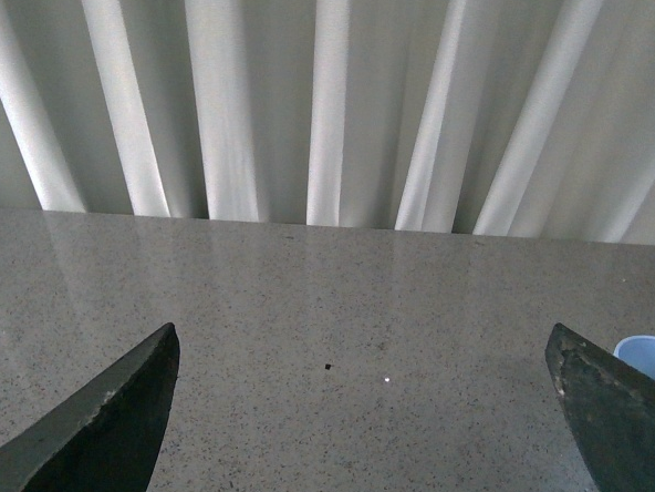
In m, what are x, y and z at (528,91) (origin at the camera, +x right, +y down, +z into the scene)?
(0.255, -0.196, 0.564)

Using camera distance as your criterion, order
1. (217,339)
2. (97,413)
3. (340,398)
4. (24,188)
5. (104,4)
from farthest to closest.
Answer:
(24,188)
(104,4)
(217,339)
(340,398)
(97,413)

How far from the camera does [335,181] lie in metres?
0.627

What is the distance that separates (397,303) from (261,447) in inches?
9.32

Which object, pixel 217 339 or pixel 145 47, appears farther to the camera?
pixel 145 47

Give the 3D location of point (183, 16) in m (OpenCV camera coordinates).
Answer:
(-0.181, -0.288, 0.546)

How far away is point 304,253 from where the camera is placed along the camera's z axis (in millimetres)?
612

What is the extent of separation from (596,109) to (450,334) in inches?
13.89

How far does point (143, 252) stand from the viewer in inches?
23.56

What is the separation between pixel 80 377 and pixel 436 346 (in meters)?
0.355

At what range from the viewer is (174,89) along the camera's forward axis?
59.9 centimetres

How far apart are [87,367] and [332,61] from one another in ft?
1.397

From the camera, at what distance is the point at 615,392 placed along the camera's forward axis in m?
0.080

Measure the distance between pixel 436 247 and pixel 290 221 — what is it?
0.231 m

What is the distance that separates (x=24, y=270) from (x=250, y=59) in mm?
393

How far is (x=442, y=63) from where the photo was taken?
0.525 metres

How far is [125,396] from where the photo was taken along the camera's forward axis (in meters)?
0.075

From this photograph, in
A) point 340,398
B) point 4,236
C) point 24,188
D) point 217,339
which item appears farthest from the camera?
point 24,188

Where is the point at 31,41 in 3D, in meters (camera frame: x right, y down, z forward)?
(-0.385, -0.265, 0.561)

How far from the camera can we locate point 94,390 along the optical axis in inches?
2.91

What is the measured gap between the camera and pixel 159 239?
24.63 inches

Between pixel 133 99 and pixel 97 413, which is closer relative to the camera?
pixel 97 413

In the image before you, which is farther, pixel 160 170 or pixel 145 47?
pixel 160 170
